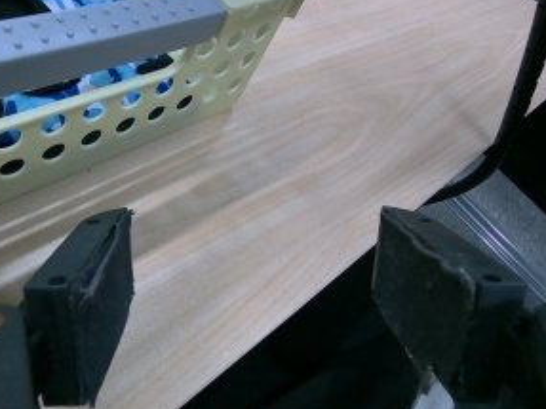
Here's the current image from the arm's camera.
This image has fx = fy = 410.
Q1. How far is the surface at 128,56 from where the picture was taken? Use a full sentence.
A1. The surface at 128,56 lies at roughly 4.1 inches from the camera.

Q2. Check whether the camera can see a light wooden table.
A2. Yes.

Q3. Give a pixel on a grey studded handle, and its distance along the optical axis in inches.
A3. 71,38, 3.5 inches

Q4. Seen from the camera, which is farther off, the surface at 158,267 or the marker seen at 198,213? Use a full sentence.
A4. I can't tell, because I don't see any marker.

